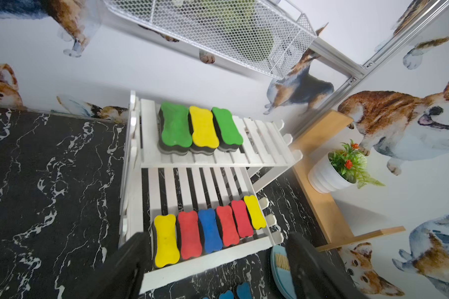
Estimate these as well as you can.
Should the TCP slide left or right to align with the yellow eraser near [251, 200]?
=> Right
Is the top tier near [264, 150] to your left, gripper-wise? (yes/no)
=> No
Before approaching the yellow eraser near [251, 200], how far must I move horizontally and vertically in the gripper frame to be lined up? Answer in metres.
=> 0.075 metres right; 0.190 metres down
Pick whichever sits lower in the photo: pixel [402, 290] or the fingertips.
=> Pixel [402, 290]
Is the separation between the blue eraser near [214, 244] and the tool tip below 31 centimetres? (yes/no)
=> Yes
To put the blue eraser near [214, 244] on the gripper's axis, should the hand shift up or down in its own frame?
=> Down
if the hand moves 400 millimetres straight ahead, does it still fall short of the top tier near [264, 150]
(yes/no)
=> No
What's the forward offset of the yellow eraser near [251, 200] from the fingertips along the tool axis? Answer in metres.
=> 0.230 metres
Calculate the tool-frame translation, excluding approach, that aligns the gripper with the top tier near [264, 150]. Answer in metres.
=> 0.082 metres right; 0.054 metres down
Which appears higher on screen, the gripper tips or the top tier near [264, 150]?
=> The top tier near [264, 150]
